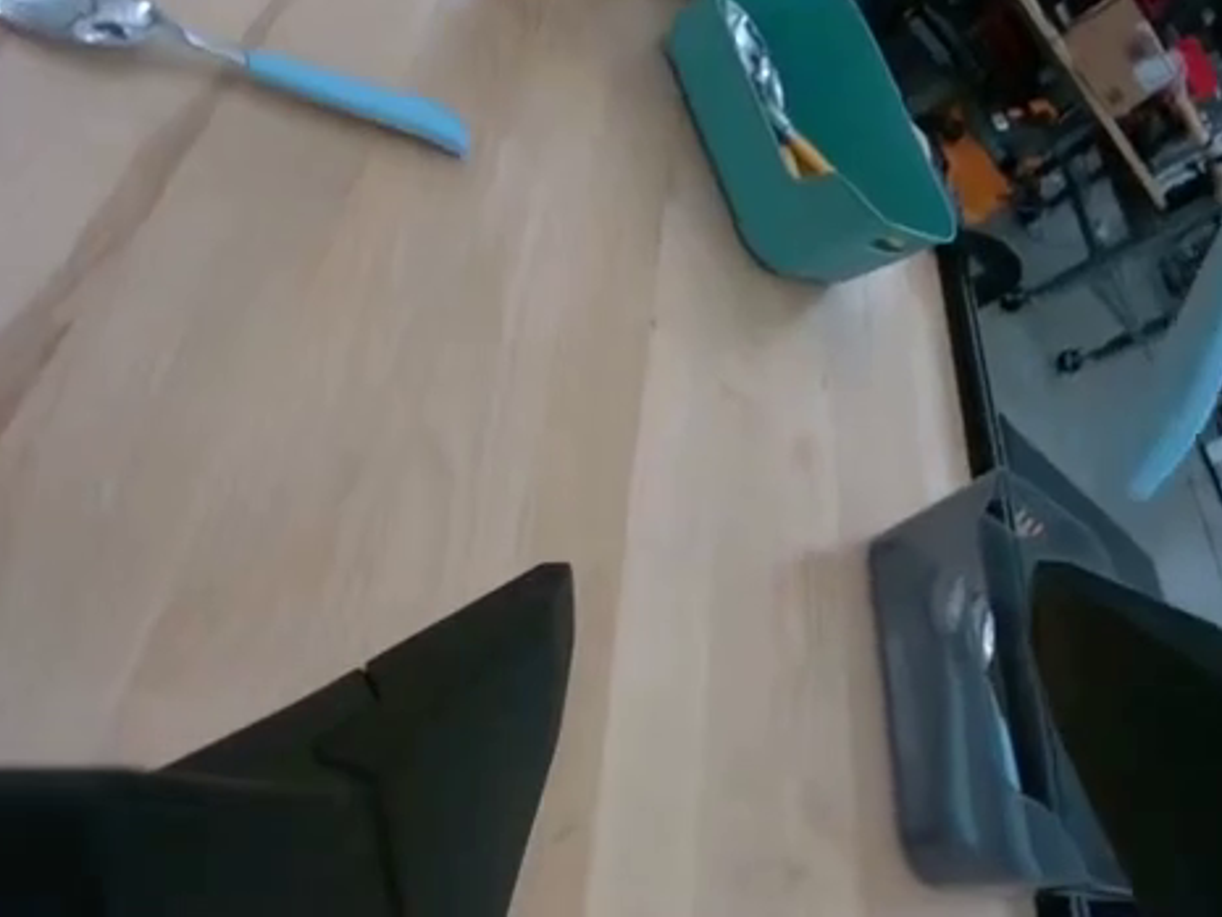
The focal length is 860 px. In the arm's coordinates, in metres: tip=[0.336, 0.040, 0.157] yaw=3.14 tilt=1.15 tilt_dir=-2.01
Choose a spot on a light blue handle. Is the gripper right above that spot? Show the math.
Light blue handle: pixel (377, 103)
Going straight down, the gripper lands at: (292, 810)
Offset right in the picture ~ -0.043 m, after correcting for the viewing angle (in raw pixels, the point is right of the landing spot)
Offset up in the picture ~ 0.239 m
Picture right, in the arm's axes = (cos(yaw), sin(yaw)) = (cos(3.14), sin(3.14)) = (-1.000, 0.002)
Picture up, in the arm's axes = (-sin(yaw), cos(yaw)) = (-0.002, -1.000)
Move = offset right * picture right + offset up * picture up = -0.043 * (-1.000, 0.002) + 0.239 * (-0.002, -1.000) = (0.043, -0.239) m
New position = tip + move = (0.336, 0.040) + (0.043, -0.239) = (0.379, -0.199) m
Length of the move = sqrt(0.043**2 + (-0.239)**2) = 0.243 m
Lined up (within 0.02 m)? 0.243 >= 0.02, so no
